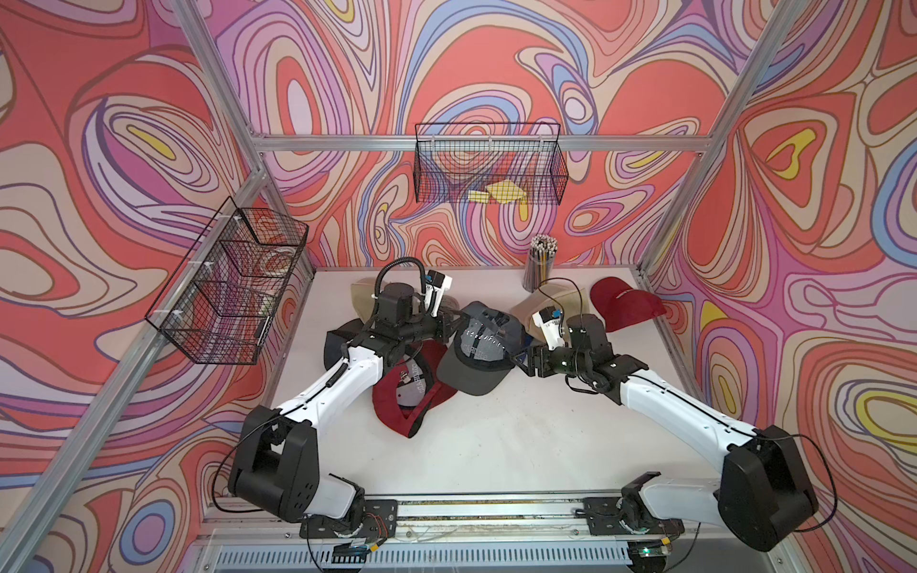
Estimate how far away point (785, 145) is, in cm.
72.0
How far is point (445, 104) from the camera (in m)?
0.865
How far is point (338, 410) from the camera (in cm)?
51.3
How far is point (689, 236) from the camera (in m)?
1.044
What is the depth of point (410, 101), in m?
0.863
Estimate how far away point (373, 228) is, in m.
1.149
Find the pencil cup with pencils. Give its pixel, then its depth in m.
(540, 258), 1.046 m
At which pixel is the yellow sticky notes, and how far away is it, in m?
(503, 190), 0.923 m
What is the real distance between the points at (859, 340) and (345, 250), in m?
1.261
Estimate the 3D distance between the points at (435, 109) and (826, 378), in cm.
99.1
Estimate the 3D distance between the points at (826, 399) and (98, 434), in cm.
121.2
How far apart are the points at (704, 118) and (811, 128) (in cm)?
25.9
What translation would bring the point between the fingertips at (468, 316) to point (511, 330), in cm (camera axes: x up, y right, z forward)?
-3.4, 10.2, 2.2
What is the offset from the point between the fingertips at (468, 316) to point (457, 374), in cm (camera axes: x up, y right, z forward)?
-15.1, -2.7, 8.8
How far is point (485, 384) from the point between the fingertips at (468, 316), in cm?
21.8
